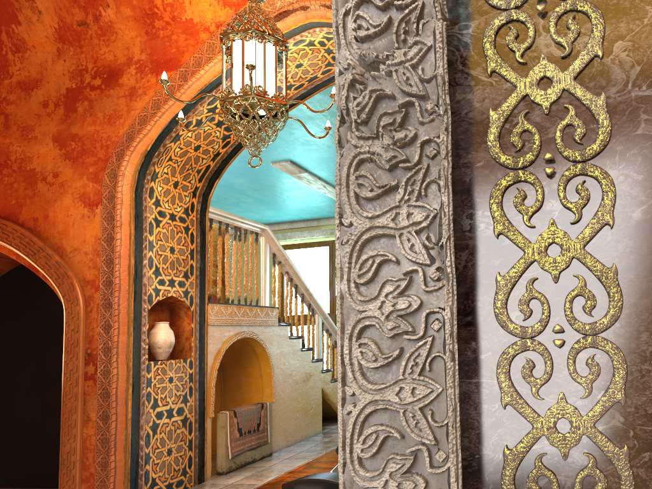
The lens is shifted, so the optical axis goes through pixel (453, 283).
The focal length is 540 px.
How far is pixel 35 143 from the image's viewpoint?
5.43m

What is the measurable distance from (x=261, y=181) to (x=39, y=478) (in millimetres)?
5680

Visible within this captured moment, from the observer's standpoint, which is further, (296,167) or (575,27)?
(296,167)

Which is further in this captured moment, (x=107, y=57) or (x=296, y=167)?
(x=296, y=167)

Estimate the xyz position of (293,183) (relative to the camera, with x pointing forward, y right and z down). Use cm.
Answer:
(1016, -310, -187)

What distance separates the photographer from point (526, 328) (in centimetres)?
107

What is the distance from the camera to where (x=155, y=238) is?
17.8ft

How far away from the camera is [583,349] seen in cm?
105

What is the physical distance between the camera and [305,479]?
140 centimetres

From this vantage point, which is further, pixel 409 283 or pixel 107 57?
pixel 107 57

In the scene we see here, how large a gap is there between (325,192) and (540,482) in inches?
406

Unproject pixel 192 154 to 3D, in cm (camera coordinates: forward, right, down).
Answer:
(571, -280, -136)

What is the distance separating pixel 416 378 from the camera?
3.29 feet

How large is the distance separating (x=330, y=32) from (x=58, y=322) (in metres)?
4.45

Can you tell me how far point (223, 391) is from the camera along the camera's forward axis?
7.53m

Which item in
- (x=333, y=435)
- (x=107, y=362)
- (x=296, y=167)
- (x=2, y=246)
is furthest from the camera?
(x=296, y=167)

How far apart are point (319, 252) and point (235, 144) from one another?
732 cm

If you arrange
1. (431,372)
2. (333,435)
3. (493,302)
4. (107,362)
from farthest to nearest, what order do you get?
(333,435), (107,362), (493,302), (431,372)

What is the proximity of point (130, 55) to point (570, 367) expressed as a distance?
5.92 meters

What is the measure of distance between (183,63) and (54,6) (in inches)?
55.1

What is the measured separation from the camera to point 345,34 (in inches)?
44.0

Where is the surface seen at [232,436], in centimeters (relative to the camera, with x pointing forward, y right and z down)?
(636, -260, 179)

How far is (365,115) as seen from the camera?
3.55ft
